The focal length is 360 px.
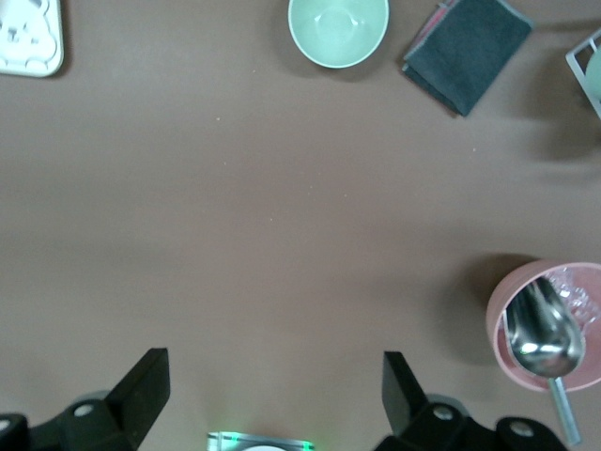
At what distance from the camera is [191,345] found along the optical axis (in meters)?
0.610

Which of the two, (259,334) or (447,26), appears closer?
(447,26)

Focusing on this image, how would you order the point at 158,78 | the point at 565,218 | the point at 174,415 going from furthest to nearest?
the point at 174,415 → the point at 565,218 → the point at 158,78

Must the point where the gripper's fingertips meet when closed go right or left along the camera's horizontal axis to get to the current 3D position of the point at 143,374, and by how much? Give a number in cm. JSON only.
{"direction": "left", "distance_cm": 4.5}

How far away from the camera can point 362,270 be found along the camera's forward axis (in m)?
0.570

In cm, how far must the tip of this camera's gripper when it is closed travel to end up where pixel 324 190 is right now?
39.4

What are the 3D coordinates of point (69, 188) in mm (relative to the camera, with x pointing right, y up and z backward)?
(-354, 59, -546)

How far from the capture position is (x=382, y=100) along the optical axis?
1.655 feet

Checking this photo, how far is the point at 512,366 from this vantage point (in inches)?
20.88

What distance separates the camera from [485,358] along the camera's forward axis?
605 millimetres

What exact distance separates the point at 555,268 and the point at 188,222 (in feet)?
1.700

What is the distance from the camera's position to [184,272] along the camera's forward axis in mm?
577

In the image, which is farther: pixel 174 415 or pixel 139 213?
pixel 174 415

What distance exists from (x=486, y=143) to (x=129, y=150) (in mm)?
518

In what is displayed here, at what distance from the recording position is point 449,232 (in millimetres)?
551

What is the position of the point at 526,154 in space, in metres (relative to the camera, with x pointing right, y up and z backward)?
(0.322, 0.104, -0.519)

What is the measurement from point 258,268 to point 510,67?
0.458m

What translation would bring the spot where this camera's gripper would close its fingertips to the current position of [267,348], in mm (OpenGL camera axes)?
(-49, -143, -445)

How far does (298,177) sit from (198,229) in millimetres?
173

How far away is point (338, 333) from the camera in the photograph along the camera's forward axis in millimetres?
599

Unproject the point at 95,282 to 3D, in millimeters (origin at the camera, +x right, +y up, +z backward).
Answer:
(-336, -90, -584)

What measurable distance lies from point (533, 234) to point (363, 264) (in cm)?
26.1

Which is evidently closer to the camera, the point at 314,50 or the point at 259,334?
the point at 314,50

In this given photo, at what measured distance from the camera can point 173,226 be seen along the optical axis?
0.558 meters

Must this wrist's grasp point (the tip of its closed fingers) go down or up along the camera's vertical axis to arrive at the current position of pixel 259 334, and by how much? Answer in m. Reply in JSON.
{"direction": "down", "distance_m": 0.118}

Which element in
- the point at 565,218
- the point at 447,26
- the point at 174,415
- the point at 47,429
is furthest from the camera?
the point at 174,415

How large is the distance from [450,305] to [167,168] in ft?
1.601
